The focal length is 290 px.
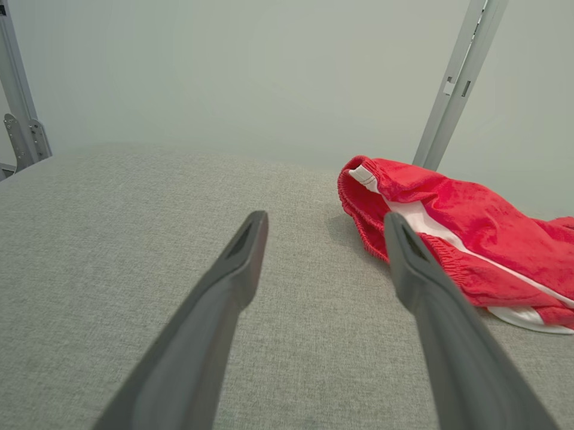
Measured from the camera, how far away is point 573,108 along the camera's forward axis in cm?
59.2

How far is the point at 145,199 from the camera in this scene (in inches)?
12.53

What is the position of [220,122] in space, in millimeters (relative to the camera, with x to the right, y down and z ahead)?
(-161, -227, 721)

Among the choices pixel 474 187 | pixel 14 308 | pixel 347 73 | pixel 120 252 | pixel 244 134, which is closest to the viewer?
pixel 14 308

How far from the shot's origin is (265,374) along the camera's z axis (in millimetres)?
184

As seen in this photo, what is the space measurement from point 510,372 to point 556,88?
832mm

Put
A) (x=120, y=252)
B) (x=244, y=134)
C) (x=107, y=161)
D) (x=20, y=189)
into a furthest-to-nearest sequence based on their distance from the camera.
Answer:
(x=244, y=134), (x=107, y=161), (x=20, y=189), (x=120, y=252)

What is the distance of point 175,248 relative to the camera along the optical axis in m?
0.261

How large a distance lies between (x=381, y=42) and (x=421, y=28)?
8.2 centimetres

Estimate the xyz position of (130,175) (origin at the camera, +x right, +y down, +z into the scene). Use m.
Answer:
(-0.184, -0.047, 0.358)

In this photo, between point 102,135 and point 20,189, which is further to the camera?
point 102,135

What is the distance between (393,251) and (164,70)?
0.739 meters

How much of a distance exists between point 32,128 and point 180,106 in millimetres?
424

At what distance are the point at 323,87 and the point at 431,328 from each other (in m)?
0.660

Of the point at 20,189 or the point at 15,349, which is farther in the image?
the point at 20,189

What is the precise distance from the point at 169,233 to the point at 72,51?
66.9 cm

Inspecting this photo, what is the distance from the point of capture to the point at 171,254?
0.841 ft

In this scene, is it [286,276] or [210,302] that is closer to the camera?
[210,302]

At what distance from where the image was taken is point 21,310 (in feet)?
0.674

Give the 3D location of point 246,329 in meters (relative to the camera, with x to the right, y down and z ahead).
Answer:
(-0.027, 0.079, 0.206)

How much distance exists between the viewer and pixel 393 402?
0.577 ft

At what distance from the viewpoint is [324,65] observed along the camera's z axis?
62.0 centimetres

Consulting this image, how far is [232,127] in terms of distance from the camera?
724 mm
